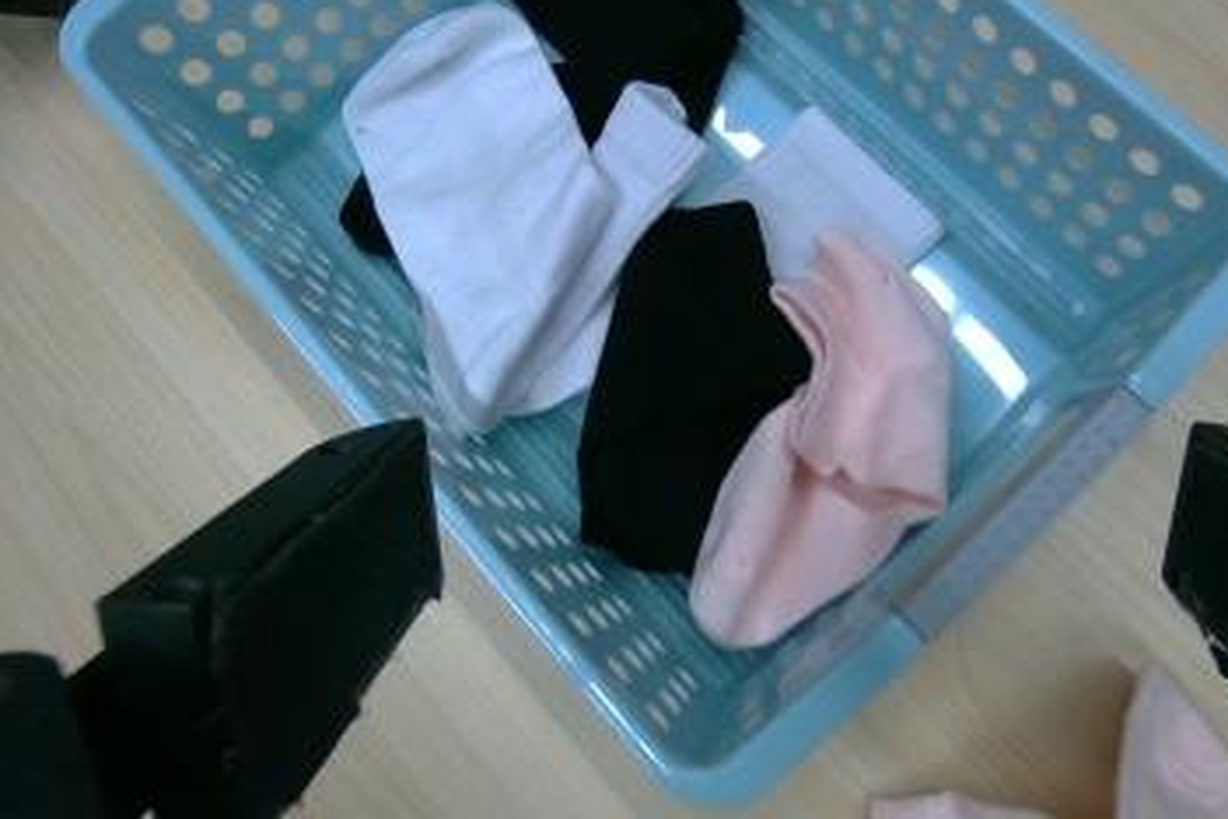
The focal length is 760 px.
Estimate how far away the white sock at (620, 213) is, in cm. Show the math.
Physical size ~ 12.4 cm
Endpoints: (519, 416), (677, 100)
Apparent size = sqrt((677 - 519)**2 + (416 - 100)**2) = 353 px
Depth = focal length * physical size / apparent size = 760 * 12.4 / 353 = 26.7 cm
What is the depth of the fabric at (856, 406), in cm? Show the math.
Physical size ~ 11.8 cm
Endpoints: (795, 621), (895, 271)
Apparent size = sqrt((895 - 795)**2 + (621 - 271)**2) = 364 px
Depth = focal length * physical size / apparent size = 760 * 11.8 / 364 = 24.6 cm
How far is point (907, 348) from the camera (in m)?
0.25
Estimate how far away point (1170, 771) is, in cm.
24.1
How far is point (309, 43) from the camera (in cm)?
27.5
